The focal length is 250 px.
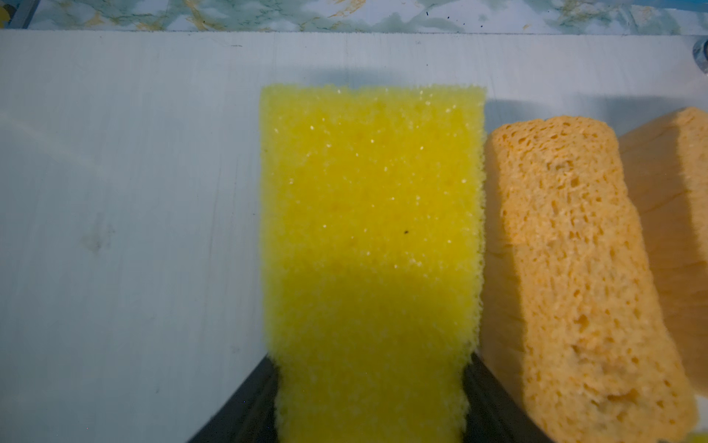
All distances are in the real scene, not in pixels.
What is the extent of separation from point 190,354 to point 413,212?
10.7 cm

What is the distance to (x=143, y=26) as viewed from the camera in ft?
0.71

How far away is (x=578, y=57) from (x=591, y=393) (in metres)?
0.17

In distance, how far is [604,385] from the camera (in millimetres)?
79

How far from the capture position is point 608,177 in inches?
3.84

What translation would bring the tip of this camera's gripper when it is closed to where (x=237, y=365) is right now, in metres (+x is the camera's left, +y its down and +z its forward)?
(0.054, 0.011, 0.008)

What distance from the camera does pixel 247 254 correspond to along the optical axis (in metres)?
0.11

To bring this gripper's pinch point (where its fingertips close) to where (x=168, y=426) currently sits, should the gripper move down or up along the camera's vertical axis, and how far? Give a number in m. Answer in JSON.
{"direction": "down", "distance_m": 0.028}

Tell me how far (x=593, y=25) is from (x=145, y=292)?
15.99 inches

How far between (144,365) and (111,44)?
0.16 meters

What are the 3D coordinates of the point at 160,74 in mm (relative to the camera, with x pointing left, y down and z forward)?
(114, -66, 133)

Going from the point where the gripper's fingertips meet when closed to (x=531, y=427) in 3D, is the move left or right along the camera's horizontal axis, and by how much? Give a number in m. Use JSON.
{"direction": "right", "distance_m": 0.038}

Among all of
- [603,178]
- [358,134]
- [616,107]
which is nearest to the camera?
[358,134]

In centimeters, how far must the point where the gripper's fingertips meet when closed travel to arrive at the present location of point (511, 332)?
5.2

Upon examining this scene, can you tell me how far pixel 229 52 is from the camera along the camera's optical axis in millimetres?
139

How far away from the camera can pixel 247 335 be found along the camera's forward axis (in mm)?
105

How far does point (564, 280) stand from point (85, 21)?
381mm

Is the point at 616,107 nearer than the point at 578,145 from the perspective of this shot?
No

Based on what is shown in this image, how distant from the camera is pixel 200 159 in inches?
4.84

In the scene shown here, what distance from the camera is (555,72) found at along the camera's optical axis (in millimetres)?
149

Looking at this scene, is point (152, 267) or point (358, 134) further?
point (152, 267)

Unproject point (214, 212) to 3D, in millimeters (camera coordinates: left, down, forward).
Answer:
(73, 3, 117)

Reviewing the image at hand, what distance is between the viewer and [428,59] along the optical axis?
0.15m

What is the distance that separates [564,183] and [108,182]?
7.90 inches

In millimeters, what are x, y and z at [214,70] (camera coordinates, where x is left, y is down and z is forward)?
(86, -69, 136)

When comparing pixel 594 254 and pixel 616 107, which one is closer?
pixel 594 254

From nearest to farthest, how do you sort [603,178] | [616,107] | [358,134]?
[358,134] < [603,178] < [616,107]
